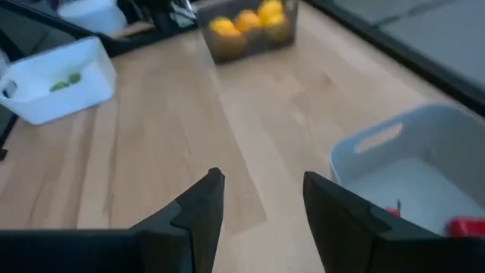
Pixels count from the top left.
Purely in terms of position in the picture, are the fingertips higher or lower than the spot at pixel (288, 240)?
higher
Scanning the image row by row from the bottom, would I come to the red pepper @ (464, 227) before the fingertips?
yes
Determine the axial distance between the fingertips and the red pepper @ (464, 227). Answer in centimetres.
8.2
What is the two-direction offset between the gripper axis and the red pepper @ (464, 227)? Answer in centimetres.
18.8 right and 9.7 down
